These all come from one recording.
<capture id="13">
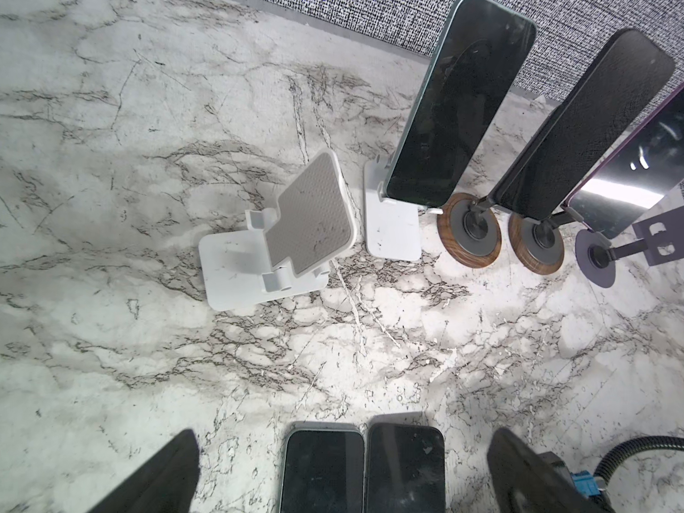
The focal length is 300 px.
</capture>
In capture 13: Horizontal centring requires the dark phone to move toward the left.
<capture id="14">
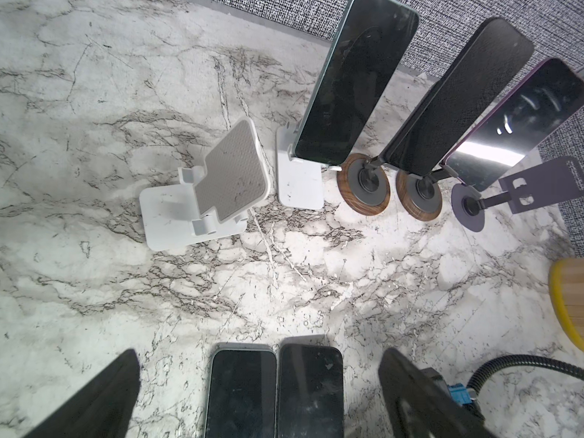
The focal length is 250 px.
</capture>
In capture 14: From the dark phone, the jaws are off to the left as seen in the photo.
